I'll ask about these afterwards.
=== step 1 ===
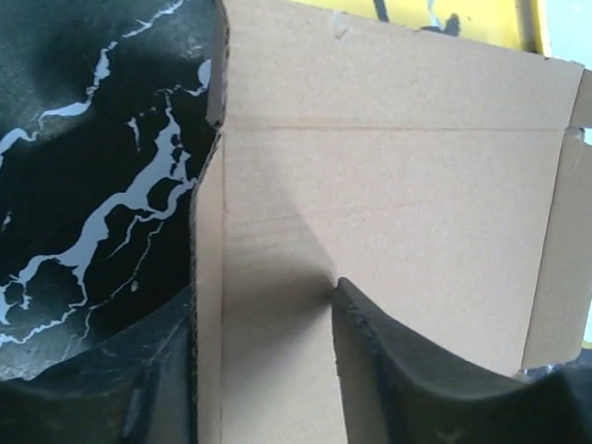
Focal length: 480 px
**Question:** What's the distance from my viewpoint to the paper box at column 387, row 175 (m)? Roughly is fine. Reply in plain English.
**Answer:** 0.15 m, roughly.

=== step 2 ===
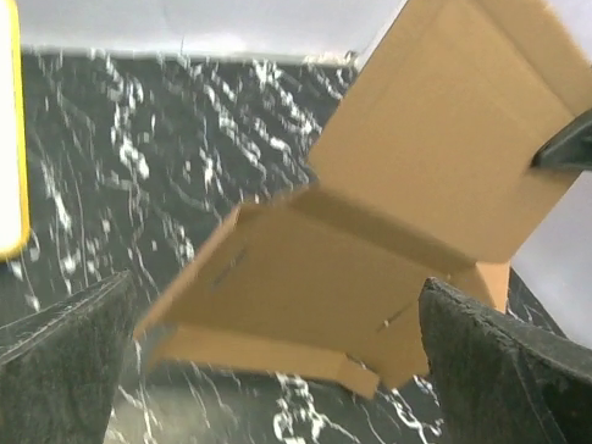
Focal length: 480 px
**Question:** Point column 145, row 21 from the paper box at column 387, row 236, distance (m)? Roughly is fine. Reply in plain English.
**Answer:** 0.48 m or so.

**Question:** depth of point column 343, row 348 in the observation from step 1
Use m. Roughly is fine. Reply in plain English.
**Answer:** 0.12 m, roughly.

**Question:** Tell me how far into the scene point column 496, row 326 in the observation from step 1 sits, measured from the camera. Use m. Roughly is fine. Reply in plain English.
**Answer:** That's 0.21 m.

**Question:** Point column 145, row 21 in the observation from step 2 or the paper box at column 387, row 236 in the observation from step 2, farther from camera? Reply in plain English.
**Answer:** Point column 145, row 21 in the observation from step 2 is the farther one.

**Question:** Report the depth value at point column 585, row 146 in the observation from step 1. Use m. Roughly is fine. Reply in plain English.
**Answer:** It's about 0.21 m away.

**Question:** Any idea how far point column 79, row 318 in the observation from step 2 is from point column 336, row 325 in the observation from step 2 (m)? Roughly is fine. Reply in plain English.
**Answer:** Roughly 0.32 m in a straight line.

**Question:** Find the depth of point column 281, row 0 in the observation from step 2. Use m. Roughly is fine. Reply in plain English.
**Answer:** Estimated at 0.75 m.

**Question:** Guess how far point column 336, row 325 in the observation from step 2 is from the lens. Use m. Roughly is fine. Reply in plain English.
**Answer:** About 0.41 m.

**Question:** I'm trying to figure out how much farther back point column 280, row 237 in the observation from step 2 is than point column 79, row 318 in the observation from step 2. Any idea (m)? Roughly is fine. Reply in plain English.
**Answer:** Something like 0.21 m.

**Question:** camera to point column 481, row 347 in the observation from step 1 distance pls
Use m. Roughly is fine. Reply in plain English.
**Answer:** 0.21 m.

